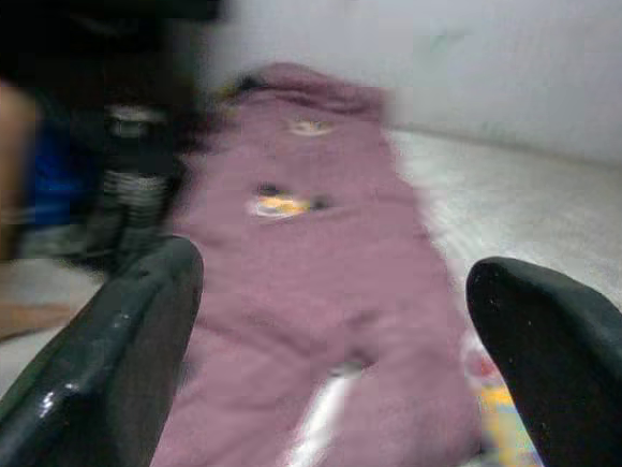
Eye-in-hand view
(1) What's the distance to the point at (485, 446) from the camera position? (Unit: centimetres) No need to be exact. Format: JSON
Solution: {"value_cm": 38}
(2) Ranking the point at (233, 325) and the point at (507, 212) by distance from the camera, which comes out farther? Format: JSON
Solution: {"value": "point at (507, 212)"}
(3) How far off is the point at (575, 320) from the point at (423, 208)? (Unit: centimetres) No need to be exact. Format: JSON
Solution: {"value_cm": 81}
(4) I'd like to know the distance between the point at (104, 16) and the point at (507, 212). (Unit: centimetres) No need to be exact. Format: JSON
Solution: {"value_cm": 95}
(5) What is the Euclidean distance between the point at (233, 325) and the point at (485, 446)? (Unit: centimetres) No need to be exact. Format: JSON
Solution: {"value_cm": 26}
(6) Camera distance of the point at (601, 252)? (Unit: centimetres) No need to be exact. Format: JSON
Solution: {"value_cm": 86}
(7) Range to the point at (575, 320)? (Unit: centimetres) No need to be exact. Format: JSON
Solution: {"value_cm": 7}
